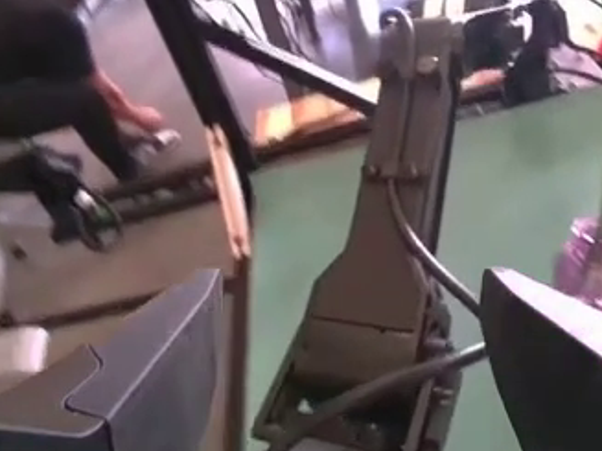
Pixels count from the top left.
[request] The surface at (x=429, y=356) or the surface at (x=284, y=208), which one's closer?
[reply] surface at (x=429, y=356)
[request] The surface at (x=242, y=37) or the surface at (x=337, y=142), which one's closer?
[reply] surface at (x=242, y=37)
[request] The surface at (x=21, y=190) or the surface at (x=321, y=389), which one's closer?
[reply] surface at (x=321, y=389)
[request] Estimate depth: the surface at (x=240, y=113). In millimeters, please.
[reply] 700
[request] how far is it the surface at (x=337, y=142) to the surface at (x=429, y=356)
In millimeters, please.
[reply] 542
